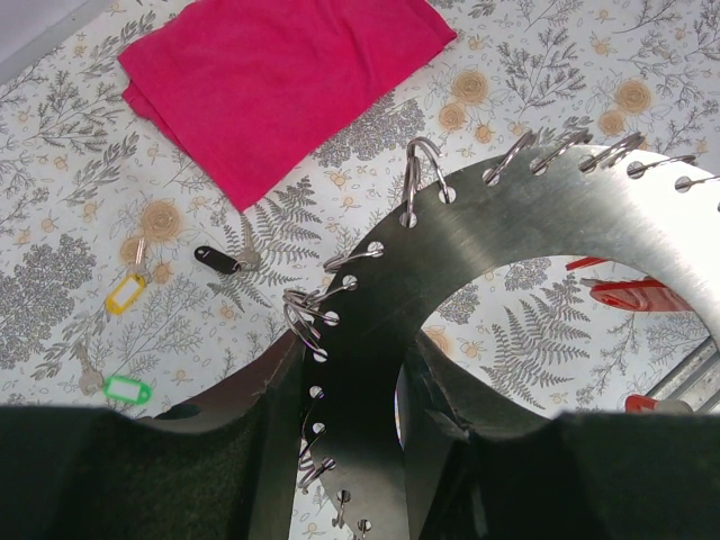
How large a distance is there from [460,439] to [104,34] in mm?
599

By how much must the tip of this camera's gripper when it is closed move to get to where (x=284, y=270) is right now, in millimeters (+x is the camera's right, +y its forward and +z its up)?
(-78, 309, 24)

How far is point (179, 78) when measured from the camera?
455 mm

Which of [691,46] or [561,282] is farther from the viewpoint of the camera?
[691,46]

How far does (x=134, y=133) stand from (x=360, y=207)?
260mm

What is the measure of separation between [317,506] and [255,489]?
41.0 cm

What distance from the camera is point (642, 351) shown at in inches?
17.83

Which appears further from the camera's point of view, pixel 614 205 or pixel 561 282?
pixel 561 282

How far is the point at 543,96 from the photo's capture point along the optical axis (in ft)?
1.580

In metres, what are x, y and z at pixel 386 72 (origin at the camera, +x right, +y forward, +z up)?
(0.025, 0.467, 0.218)

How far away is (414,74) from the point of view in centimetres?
48.2

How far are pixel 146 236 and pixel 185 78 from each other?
172 mm

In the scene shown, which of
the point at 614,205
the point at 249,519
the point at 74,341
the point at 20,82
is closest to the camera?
the point at 249,519

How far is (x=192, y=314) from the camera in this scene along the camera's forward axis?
0.452 meters

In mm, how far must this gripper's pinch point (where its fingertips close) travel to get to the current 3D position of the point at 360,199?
333

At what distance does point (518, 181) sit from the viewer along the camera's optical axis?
10.6 cm

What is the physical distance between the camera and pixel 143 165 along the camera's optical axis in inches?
18.44

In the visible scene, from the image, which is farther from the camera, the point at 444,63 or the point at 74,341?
the point at 444,63

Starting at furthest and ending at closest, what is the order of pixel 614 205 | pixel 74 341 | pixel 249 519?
pixel 74 341
pixel 614 205
pixel 249 519

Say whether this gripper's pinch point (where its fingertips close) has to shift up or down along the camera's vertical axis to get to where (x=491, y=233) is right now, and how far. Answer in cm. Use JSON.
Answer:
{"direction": "up", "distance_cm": 2.9}

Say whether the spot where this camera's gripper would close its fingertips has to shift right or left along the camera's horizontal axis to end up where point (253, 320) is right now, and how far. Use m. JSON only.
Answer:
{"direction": "left", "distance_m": 0.109}

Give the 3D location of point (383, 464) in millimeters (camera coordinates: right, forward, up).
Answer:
(6, 122, -53)

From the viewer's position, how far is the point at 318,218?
464mm

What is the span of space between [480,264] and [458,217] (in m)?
0.013

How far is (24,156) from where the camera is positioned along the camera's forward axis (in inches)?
18.45

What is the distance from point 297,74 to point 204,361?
0.316 m

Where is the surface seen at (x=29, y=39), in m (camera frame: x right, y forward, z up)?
(-0.372, 0.484, 0.264)
